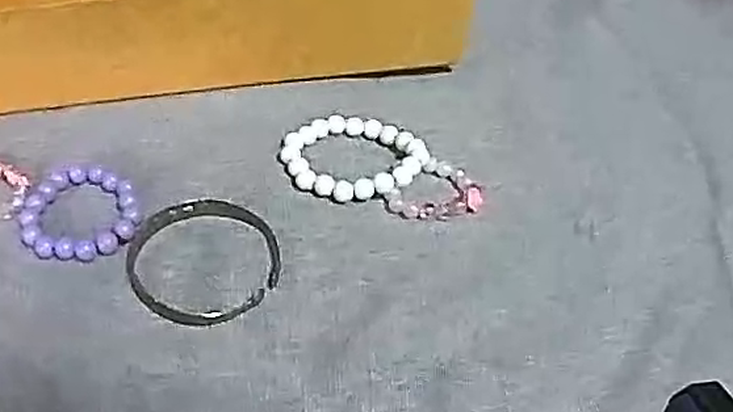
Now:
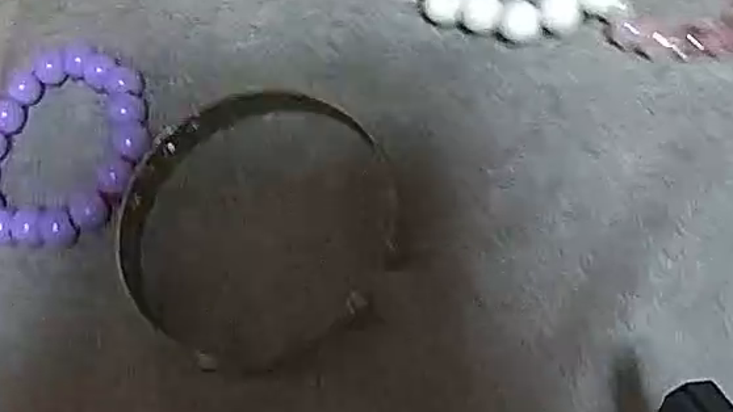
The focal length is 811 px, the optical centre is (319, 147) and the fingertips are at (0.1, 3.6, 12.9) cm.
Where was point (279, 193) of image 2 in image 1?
[217, 247]
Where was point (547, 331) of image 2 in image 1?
[345, 320]
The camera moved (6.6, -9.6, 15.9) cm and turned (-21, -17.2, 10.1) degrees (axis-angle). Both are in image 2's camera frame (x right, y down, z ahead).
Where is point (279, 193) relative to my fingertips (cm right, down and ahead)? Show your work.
Same point in image 1: (217, 247)
Lens distortion: small
With the camera's turn undone = (217, 247) rotated by (21, 17.2, -10.1) degrees = (457, -61)
Disparity in y = -61 - 193 = -254 px
Pixels from centre = -61 - 147 = -208 px
Depth = (focal length × move down - pixels from centre × move ahead) / disparity = (811 × (-9.6) - (-208) × 15.9) / (-254) = (-7785.6 - (-3307.2)) / (-254) = -4478.4 / (-254) = 17.6 cm
Right of the camera = (x - centre x) × depth / focal length = (279 - 319) × 17.6 / 811 = -0.9 cm
Down from the camera = (y - centre y) × depth / focal length = (193 - 147) × 17.6 / 811 = 1.0 cm
Offset = (right, down, depth) - fingertips = (-0.9, 1.0, 17.6) - (0.1, 3.6, 12.9) = (-1.0, -2.6, 4.7) cm
Between the fingers? no
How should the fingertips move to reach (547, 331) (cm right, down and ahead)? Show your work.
Same point in image 1: (345, 320)
Lens distortion: small
With the camera's turn undone = (345, 320) rotated by (21, 17.2, -10.1) degrees = (604, -11)
Disparity in y = -11 - 331 = -342 px
Pixels from centre = -11 - 147 = -158 px
Depth = (focal length × move down - pixels from centre × move ahead) / disparity = (811 × (-9.6) - (-158) × 15.9) / (-342) = (-7785.6 - (-2512.2)) / (-342) = -5273.4 / (-342) = 15.4 cm
Right of the camera ≈ 4.5 cm
Down from the camera ≈ 3.7 cm
Offset = (right, down, depth) - fingertips = (4.5, 3.7, 15.4) - (0.1, 3.6, 12.9) = (4.4, 0.1, 2.5) cm
Between the fingers? no
